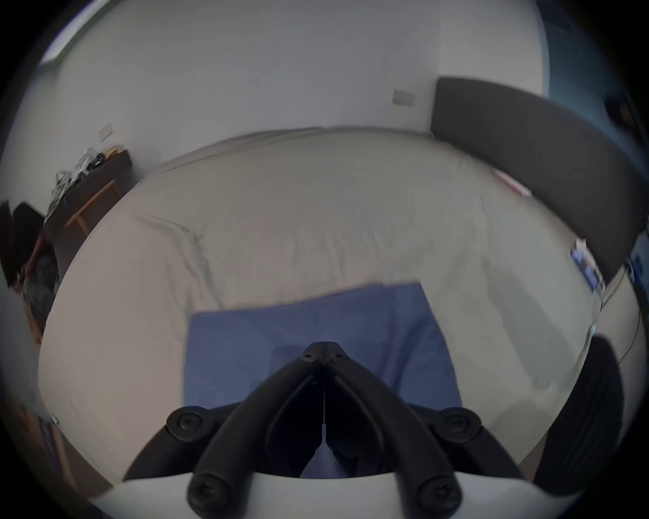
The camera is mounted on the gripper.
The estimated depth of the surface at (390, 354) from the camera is 16.6 cm.
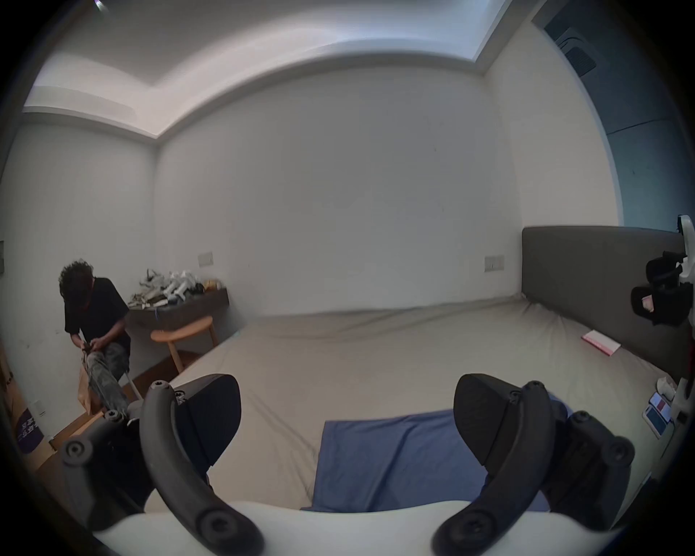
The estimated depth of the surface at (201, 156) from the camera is 127.3 cm.
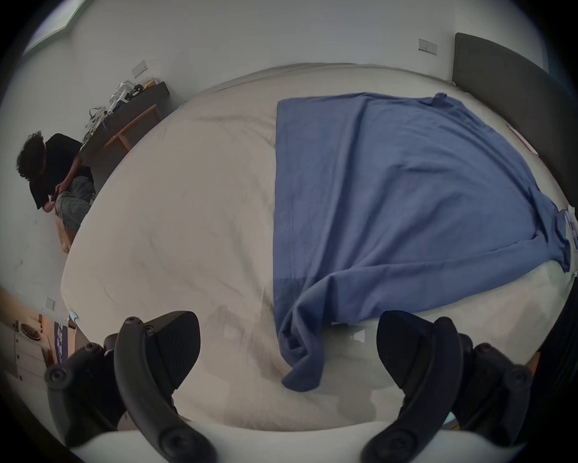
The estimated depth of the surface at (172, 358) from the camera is 5.2 cm.
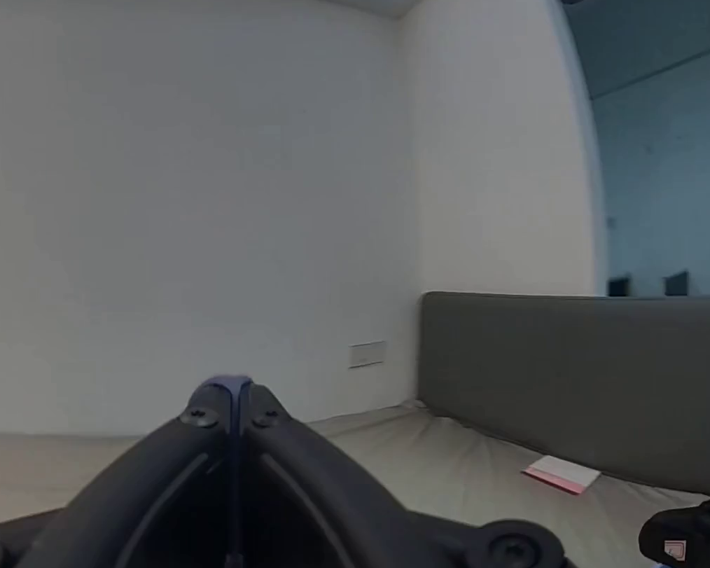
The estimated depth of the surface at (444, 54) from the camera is 155.5 cm.
